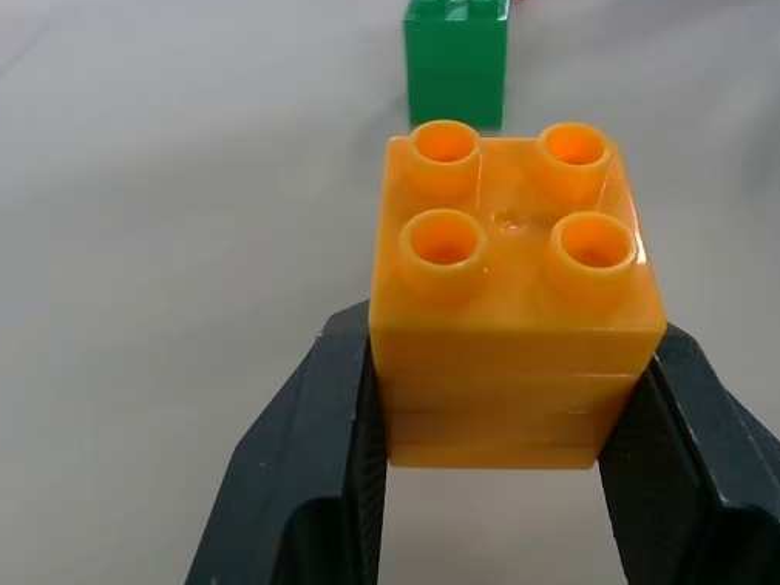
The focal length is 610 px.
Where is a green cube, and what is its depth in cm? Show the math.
Pixel: (456, 14)
Opposite edges: (405, 42), (506, 47)
Apparent size = √((506 - 405)² + (47 - 42)²) = 101 px
True size ≈ 3.3 cm
Depth = focal length × true size / apparent size = 610 × 3.3 / 101 = 19.9 cm
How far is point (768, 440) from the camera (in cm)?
6.3
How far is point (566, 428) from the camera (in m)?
0.08
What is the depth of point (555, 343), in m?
0.07
